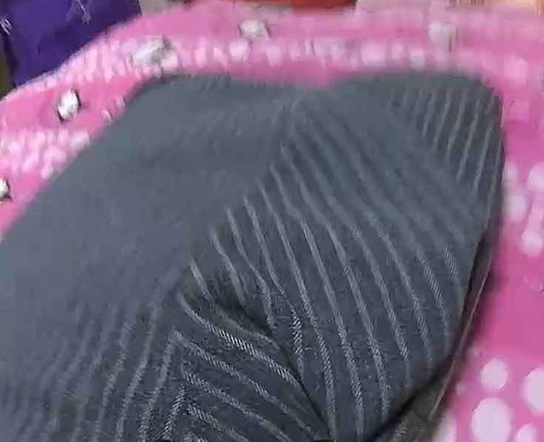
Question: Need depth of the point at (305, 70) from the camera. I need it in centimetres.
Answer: 35.4 centimetres.

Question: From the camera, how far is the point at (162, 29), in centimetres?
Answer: 48.6 centimetres.

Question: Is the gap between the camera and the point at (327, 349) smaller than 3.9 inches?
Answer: No.

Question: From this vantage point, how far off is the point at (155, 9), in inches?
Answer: 46.4 inches.

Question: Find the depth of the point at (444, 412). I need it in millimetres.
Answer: 158 millimetres.

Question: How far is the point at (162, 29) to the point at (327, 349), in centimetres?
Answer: 46.2 centimetres.

